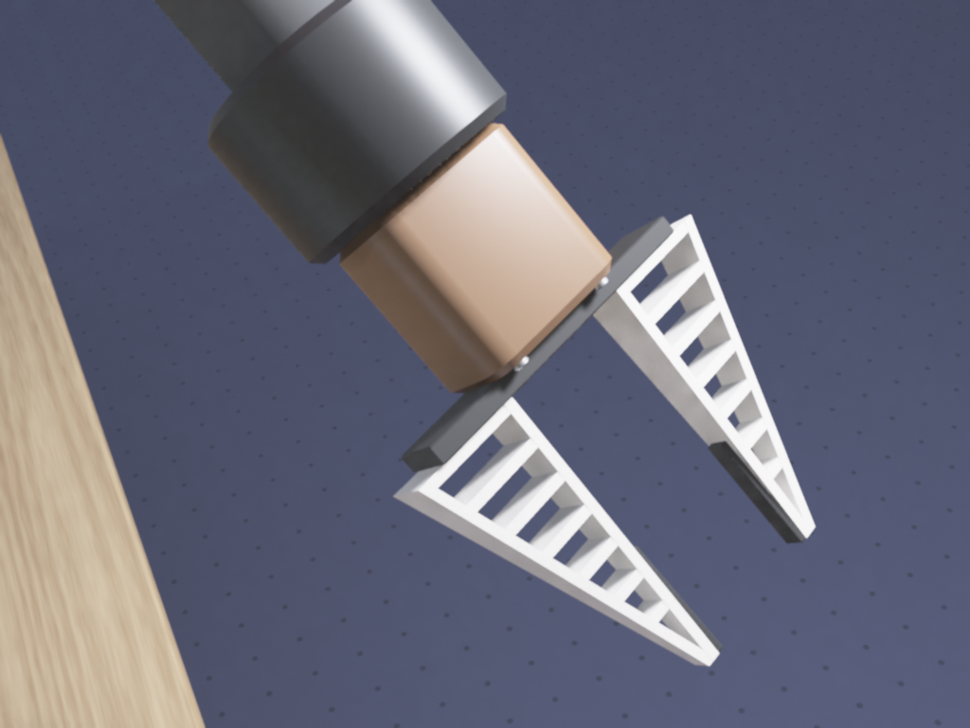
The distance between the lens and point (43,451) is 58.2 centimeters.
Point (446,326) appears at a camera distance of 29.5 centimeters.
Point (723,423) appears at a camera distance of 33.3 centimeters.
